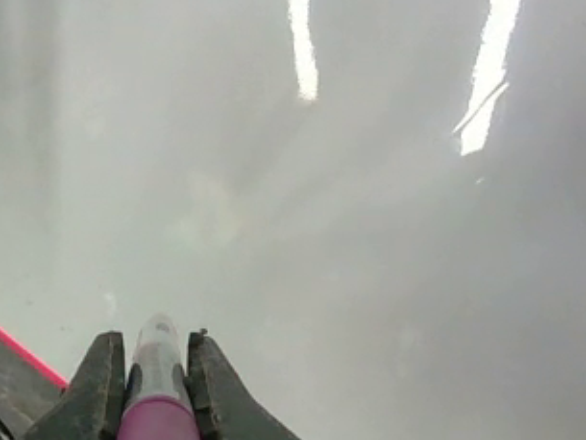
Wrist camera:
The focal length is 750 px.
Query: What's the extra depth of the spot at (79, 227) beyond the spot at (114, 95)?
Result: Roughly 4.7 cm.
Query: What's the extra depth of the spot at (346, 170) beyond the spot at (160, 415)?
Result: Roughly 13.7 cm.
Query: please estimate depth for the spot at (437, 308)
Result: Roughly 23.1 cm.
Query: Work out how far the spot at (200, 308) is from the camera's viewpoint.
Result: Roughly 29.3 cm.
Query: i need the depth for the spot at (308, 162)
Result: Roughly 24.2 cm.
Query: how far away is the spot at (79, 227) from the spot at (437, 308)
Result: Roughly 16.6 cm.
